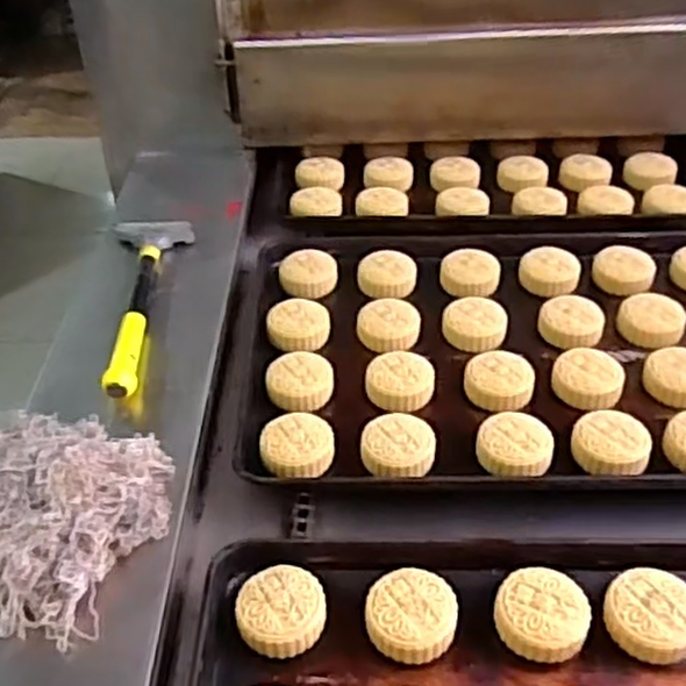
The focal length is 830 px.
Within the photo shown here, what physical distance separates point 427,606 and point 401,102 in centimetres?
71.3

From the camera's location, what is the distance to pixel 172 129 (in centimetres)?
115.0

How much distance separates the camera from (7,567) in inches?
24.02

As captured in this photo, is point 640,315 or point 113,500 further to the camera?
point 640,315

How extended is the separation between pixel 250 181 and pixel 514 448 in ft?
1.915

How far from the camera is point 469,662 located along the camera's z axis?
24.17 inches

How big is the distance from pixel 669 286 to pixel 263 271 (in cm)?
47.9

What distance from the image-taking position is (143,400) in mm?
825

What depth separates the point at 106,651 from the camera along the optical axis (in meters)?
0.602

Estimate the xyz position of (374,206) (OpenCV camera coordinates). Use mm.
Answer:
(42, -182, 1104)

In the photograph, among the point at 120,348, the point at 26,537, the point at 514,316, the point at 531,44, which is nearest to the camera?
the point at 26,537

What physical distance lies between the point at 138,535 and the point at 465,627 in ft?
0.867

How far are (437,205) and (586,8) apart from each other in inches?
12.46

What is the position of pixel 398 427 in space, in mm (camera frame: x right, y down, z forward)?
(51, 78, 771)

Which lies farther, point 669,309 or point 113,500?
point 669,309

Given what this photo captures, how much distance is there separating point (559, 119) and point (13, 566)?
879mm

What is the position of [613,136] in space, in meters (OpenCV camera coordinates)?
(0.383, -0.292, 1.183)

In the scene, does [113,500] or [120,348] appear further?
[120,348]

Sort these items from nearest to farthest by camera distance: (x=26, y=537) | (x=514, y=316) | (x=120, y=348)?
(x=26, y=537), (x=120, y=348), (x=514, y=316)

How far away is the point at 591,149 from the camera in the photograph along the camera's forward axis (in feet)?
3.999

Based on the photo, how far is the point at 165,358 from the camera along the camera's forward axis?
84.7 centimetres

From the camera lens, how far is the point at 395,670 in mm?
609

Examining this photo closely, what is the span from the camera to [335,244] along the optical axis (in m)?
1.030
